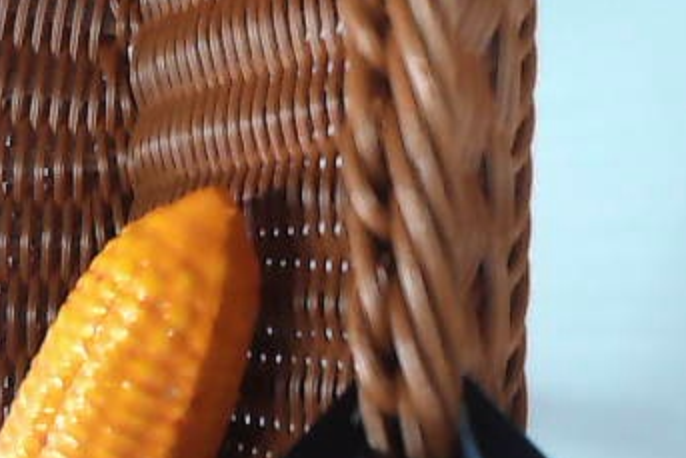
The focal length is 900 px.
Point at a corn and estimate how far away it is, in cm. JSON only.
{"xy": [119, 395], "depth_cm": 19.0}
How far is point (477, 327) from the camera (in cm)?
12.3
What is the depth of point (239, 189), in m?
0.225
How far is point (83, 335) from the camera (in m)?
0.196
